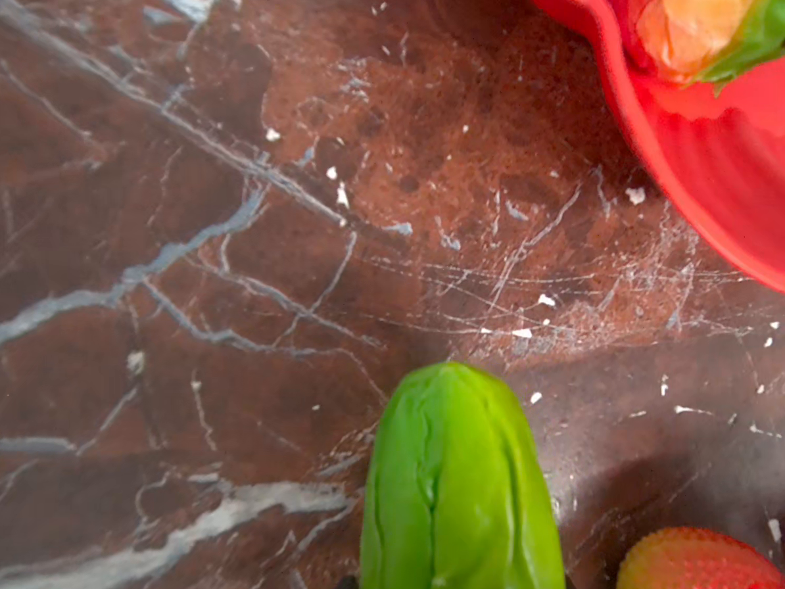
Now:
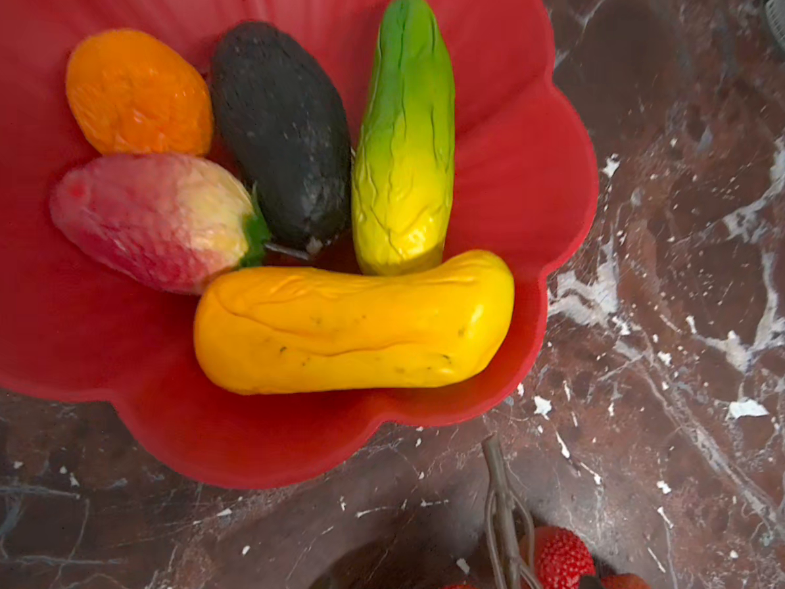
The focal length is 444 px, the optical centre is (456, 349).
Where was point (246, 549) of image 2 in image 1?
[537, 397]
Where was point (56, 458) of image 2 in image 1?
[327, 151]
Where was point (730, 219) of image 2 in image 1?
out of view
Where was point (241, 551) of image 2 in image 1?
[530, 396]
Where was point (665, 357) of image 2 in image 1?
out of view
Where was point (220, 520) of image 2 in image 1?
[515, 342]
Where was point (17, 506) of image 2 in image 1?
[258, 198]
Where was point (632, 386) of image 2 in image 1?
out of view
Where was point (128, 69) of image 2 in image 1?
out of view
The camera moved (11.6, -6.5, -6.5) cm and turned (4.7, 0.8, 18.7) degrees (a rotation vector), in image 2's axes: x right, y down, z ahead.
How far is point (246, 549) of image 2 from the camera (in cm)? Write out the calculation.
Match in image 1: (537, 397)
Lens distortion: small, but non-square pixels can throw off triangulation
Depth ≈ 19.0 cm
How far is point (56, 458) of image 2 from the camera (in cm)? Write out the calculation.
Match in image 1: (327, 151)
Lens distortion: small, but non-square pixels can throw off triangulation
Depth ≈ 17.8 cm
